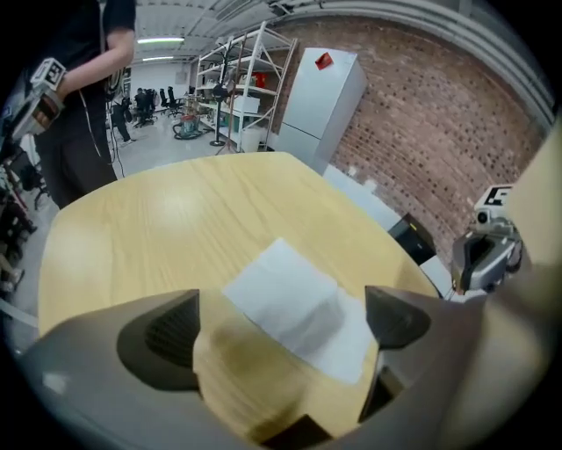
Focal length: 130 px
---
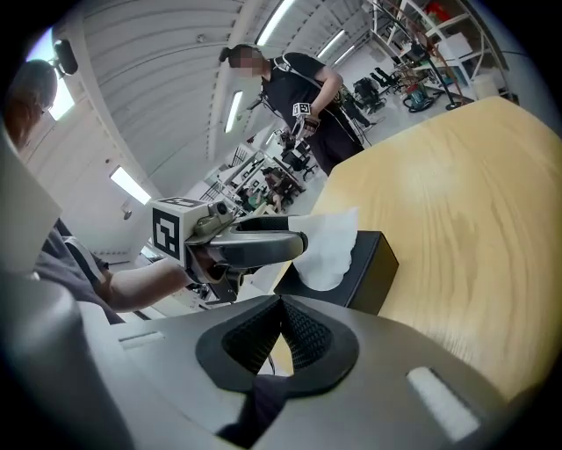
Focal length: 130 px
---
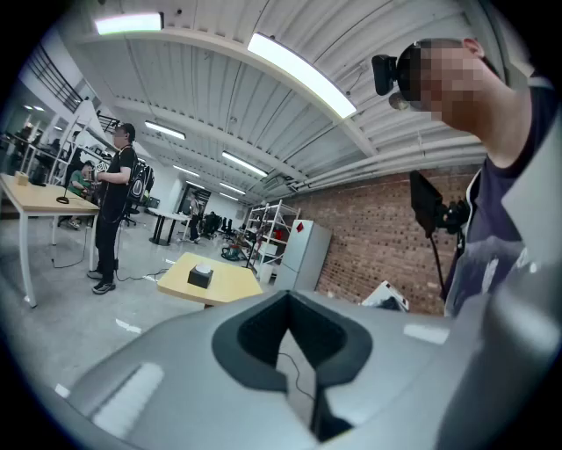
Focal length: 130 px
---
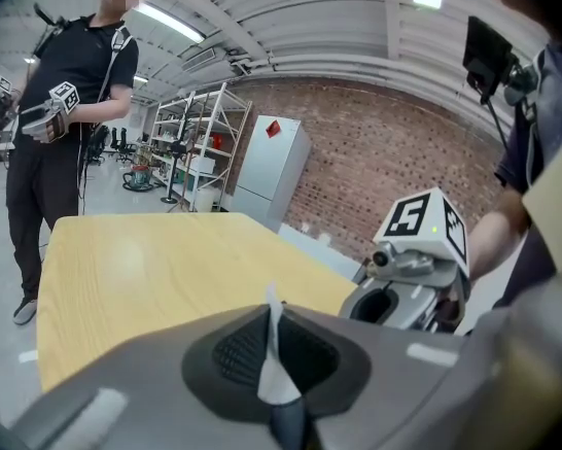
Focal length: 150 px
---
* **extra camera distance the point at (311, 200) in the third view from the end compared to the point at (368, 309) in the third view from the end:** 2.689 m
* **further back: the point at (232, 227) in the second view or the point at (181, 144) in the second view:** The point at (181, 144) in the second view
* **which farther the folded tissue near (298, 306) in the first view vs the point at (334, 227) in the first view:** The point at (334, 227) in the first view
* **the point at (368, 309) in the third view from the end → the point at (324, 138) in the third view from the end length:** 0.945 m
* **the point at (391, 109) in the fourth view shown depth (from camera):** 1.395 m
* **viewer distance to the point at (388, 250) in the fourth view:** 0.146 m
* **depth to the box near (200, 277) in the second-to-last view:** 0.609 m
